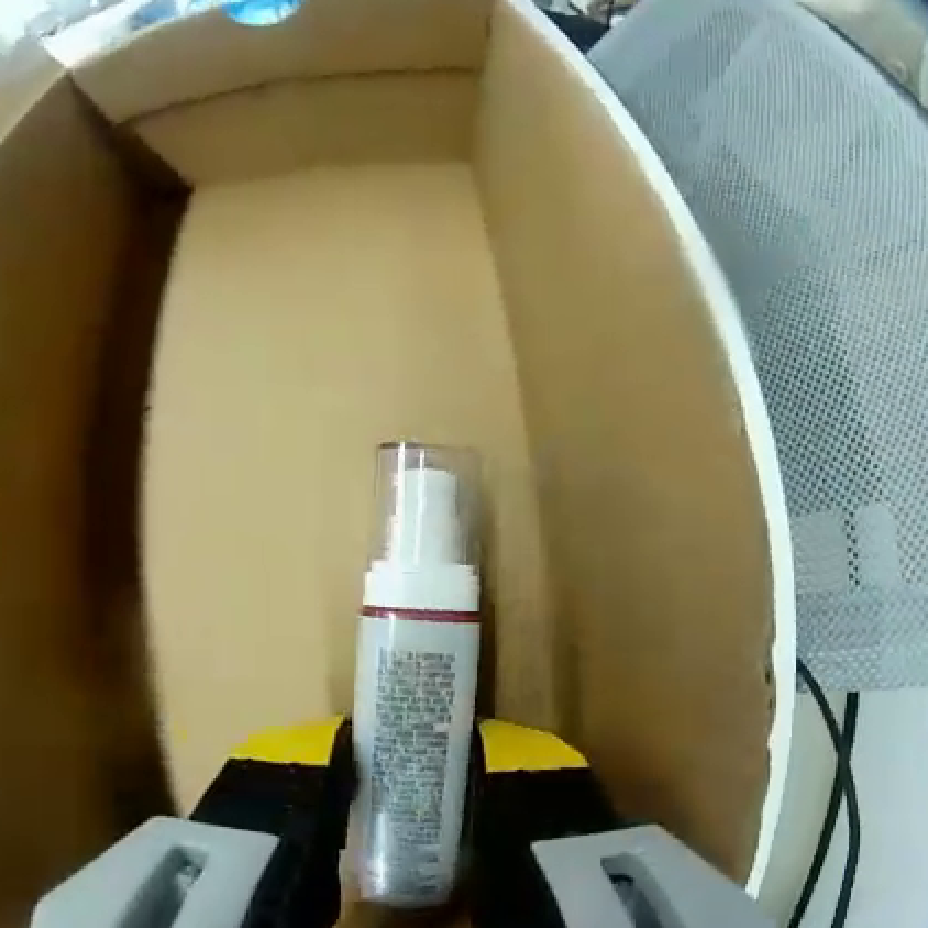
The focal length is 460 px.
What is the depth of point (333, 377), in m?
0.14
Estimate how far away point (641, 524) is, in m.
0.08
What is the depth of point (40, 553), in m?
0.10
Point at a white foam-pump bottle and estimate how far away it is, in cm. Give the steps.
Position in the image: (421, 625)
Endpoints: (357, 671), (476, 680)
Span in pixels = √((476 - 357)² + (680 - 671)²) = 119 px
True span ≈ 2.6 cm
Distance from the camera = focal length × true span / span in pixels = 460 × 2.6 / 119 = 10.1 cm
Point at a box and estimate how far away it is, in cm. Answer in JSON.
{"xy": [225, 253], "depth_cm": 14.6}
